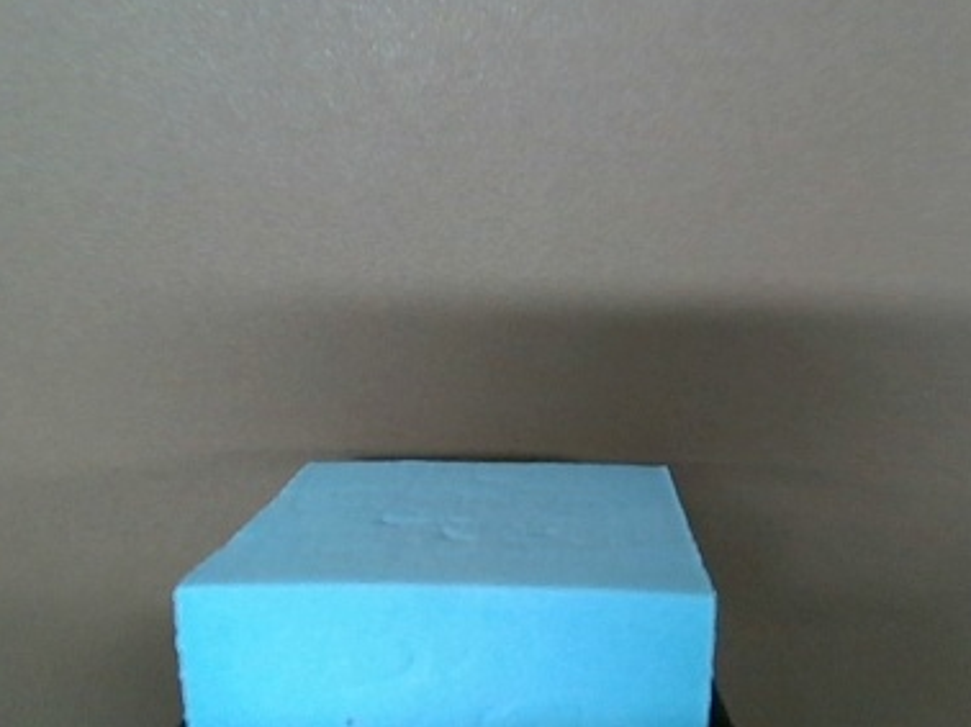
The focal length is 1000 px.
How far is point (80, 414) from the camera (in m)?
0.177
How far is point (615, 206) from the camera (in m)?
0.170
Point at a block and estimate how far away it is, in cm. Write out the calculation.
Location: (443, 661)
Edge pixels: (183, 687), (710, 687)
Span in pixels = 710 - 183 = 527 px
True span ≈ 5.9 cm
Distance from the camera = focal length · true span / span in pixels = 1000 · 5.9 / 527 = 11.2 cm
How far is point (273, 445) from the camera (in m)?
0.178
